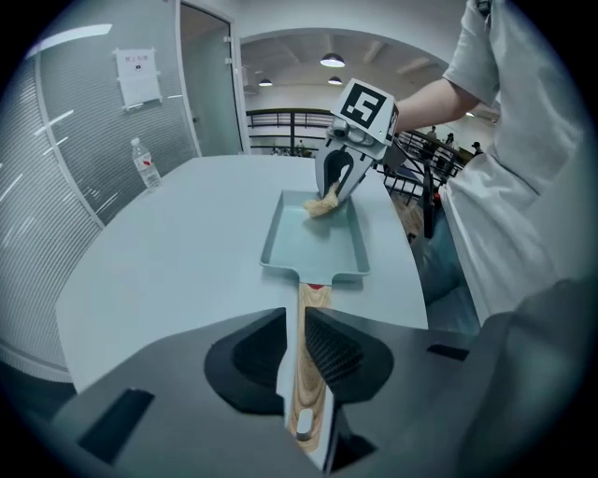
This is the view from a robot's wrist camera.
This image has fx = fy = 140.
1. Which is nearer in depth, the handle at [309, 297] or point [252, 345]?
Point [252, 345].
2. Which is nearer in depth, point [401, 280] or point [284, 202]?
Point [401, 280].
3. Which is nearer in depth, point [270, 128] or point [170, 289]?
Point [170, 289].
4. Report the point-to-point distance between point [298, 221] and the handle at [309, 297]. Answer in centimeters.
Roughly 16.6 cm.
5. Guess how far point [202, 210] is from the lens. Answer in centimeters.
Roughly 31.5 cm.
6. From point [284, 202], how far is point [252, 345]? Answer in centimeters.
Roughly 28.8 cm.
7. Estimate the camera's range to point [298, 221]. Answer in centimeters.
Roughly 28.3 cm.
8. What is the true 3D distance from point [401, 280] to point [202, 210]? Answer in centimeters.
Roughly 45.2 cm.
